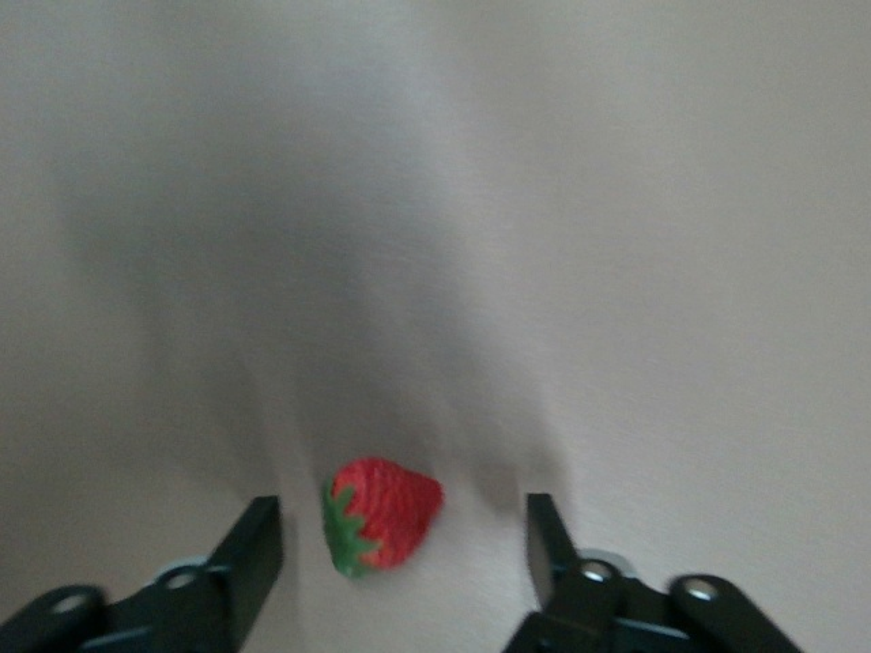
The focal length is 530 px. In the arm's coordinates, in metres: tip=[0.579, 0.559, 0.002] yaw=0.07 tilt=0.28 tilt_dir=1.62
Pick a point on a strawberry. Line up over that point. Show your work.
Strawberry: pixel (383, 504)
Where the gripper would land: (404, 520)
Error right in the image ≈ -0.006 m
Error up in the image ≈ 0.006 m
Image right, in the arm's axes = (cos(yaw), sin(yaw)) = (cos(0.07), sin(0.07)) = (0.998, 0.070)
Image up, in the arm's axes = (-sin(yaw), cos(yaw)) = (-0.070, 0.998)
Move = error right · image right + error up · image up = -0.006 · (0.998, 0.070) + 0.006 · (-0.070, 0.998) = (-0.006, 0.006) m
New position = tip + move = (0.579, 0.559) + (-0.006, 0.006) = (0.573, 0.565) m
Distance to move = √((-0.006)² + 0.006²) = 0.008 m
Lined up already (within 0.02 m)? 0.008 < 0.02, so yes
